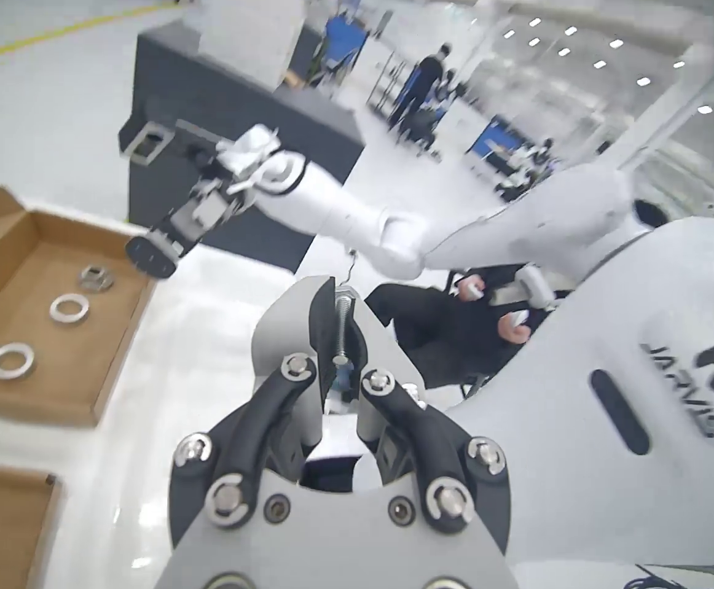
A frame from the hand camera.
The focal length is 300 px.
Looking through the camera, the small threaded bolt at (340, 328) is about 126 mm away.
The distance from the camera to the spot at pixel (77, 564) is 262 mm.
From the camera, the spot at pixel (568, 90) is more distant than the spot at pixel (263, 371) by 5171 mm.
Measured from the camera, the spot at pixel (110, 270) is 502 mm away.
